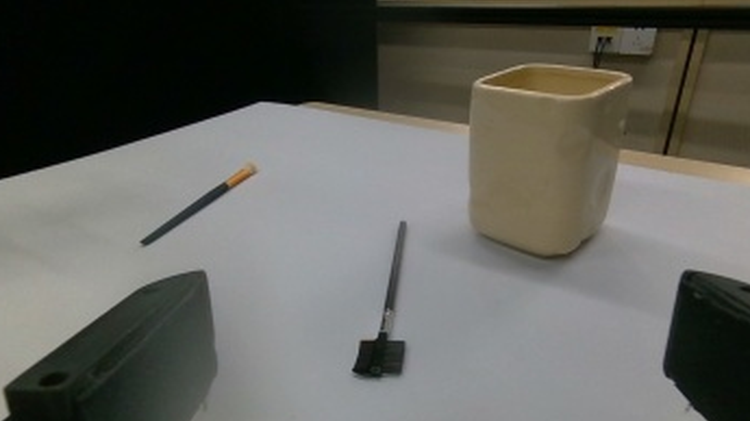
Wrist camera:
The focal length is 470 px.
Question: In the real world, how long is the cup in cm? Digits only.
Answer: 13.5

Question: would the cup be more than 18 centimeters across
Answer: No.

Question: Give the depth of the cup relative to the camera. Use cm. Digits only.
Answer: 26.7

